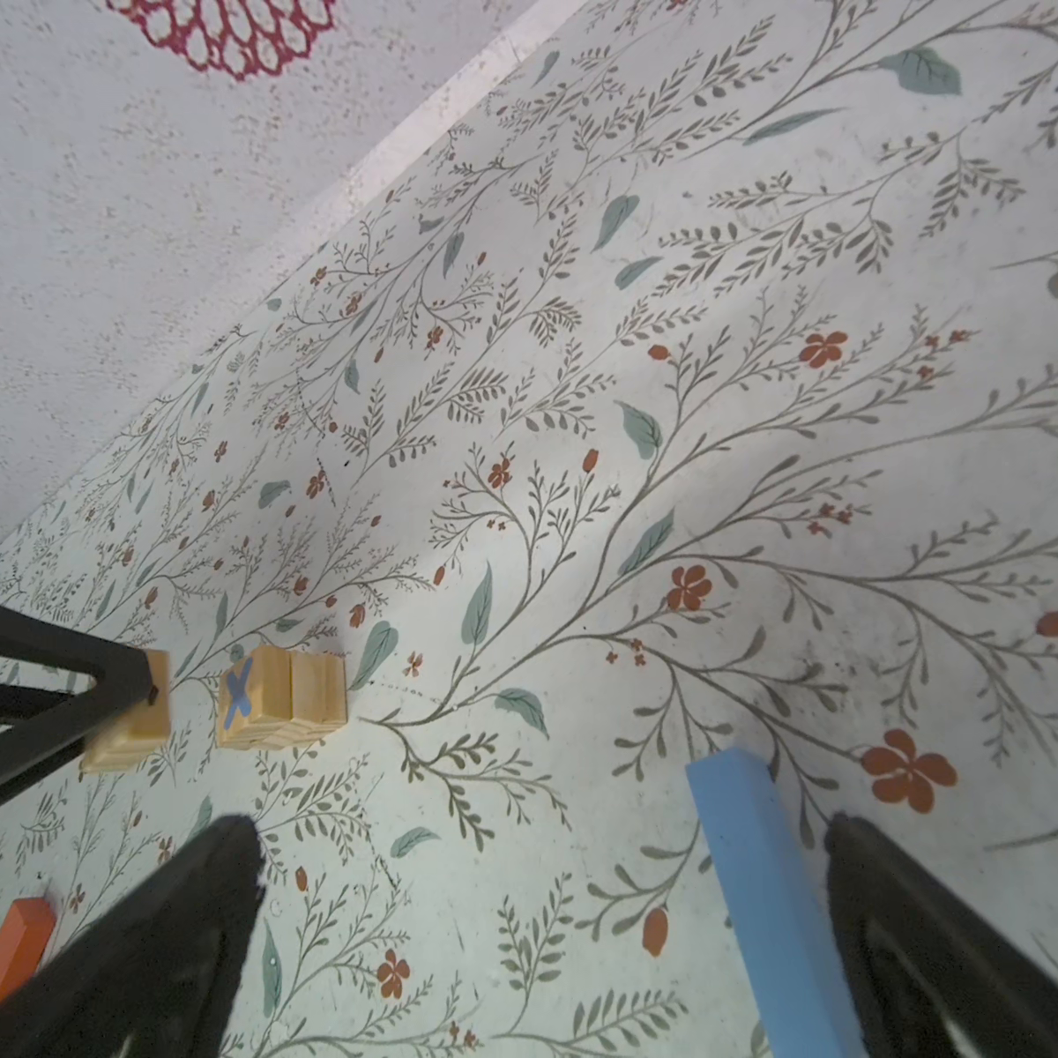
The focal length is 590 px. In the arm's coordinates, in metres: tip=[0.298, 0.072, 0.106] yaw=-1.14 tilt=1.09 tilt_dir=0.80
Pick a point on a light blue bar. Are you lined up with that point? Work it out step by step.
Light blue bar: at (782, 923)
Going straight down, the gripper lands at: (697, 858)
Offset right in the image ~ 0.017 m
Offset up in the image ~ -0.012 m
Image right, in the arm's axes = (cos(yaw), sin(yaw)) = (cos(-1.14), sin(-1.14)) = (0.418, -0.909)
Image up, in the arm's axes = (-sin(yaw), cos(yaw)) = (0.909, 0.418)
Move = offset right * image right + offset up * image up = 0.017 * (0.418, -0.909) + (-0.012) * (0.909, 0.418) = (-0.004, -0.020) m
Target = tip + move = (0.298, 0.072) + (-0.004, -0.020) = (0.294, 0.052) m
Length of the move = sqrt((-0.004)**2 + (-0.020)**2) = 0.02040 m
Lined up (within 0.02 m)? 0.02040 >= 0.02, so no
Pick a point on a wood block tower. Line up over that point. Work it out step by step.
Wood block tower: at (282, 689)
Going straight down, the gripper lands at: (697, 858)
Offset right in the image ~ -0.165 m
Offset up in the image ~ 0.059 m
Image right, in the arm's axes = (cos(yaw), sin(yaw)) = (cos(-1.14), sin(-1.14)) = (0.418, -0.909)
Image up, in the arm's axes = (-sin(yaw), cos(yaw)) = (0.909, 0.418)
Move = offset right * image right + offset up * image up = -0.165 * (0.418, -0.909) + 0.059 * (0.909, 0.418) = (-0.015, 0.175) m
Target = tip + move = (0.298, 0.072) + (-0.015, 0.175) = (0.283, 0.247) m
Length of the move = sqrt((-0.015)**2 + 0.175**2) = 0.176 m
Lined up to begin with (within 0.02 m)? 0.176 >= 0.02, so no
